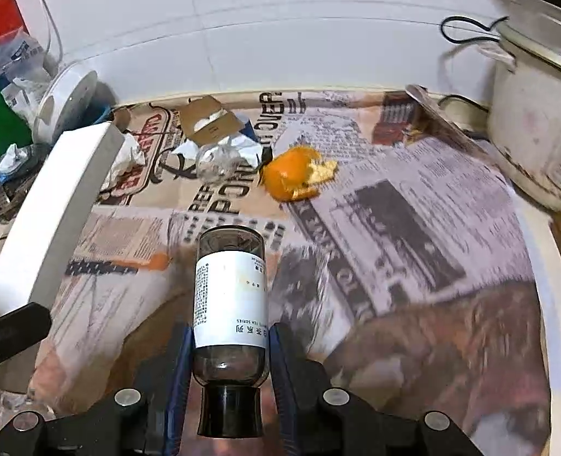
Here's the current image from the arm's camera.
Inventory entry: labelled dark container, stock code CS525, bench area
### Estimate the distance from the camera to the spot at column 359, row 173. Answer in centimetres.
Roughly 42.5 cm from the viewpoint.

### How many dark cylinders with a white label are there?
One

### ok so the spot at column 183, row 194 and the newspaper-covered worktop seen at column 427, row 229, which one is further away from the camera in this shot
It's the spot at column 183, row 194.

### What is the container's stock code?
CS525

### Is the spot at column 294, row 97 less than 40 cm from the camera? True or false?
False.

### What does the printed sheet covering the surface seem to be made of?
Paper

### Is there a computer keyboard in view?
No

